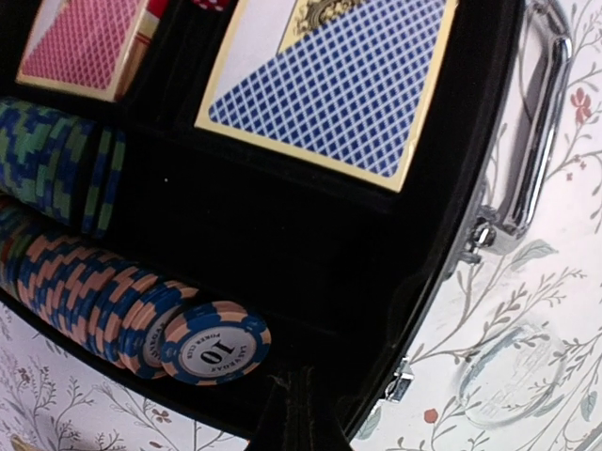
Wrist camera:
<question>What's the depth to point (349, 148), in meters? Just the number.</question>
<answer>0.088</answer>
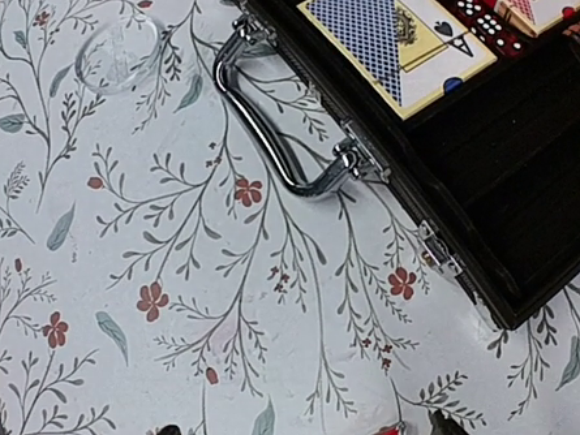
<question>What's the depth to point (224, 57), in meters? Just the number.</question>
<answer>0.230</answer>
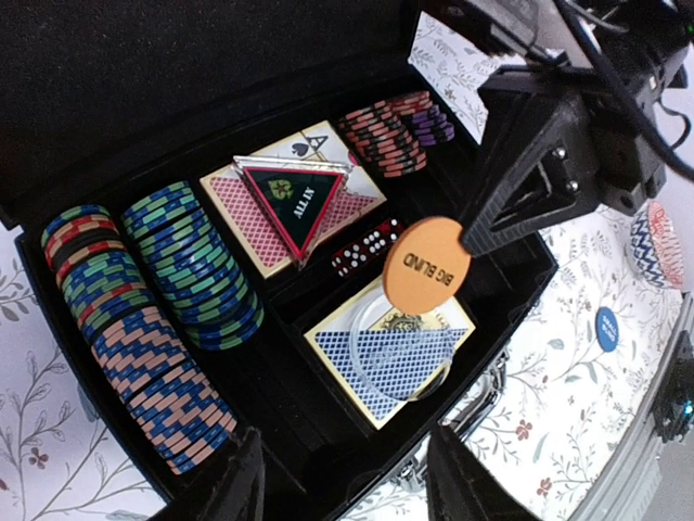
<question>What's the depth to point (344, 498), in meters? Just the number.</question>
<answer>0.149</answer>
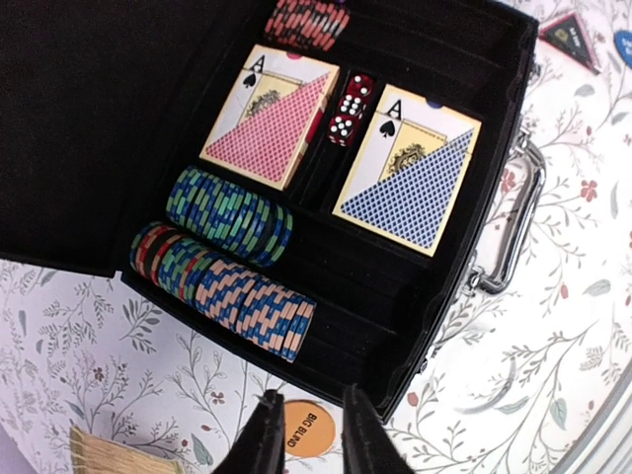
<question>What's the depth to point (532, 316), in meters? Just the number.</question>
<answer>0.195</answer>
